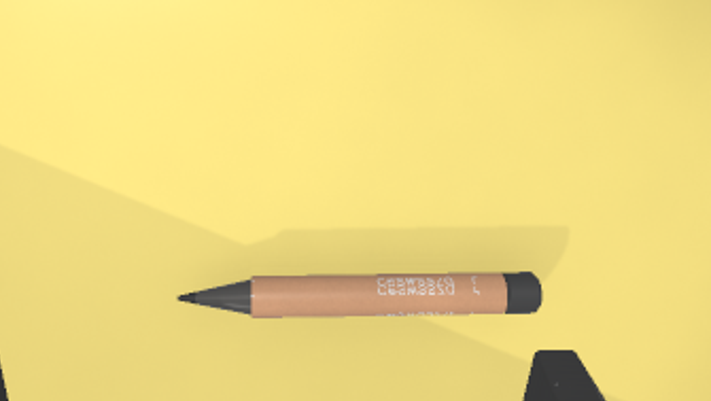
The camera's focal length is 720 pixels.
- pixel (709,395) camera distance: 21 centimeters.
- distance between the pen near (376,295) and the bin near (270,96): 6 centimeters.
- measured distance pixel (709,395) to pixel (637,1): 11 centimeters.
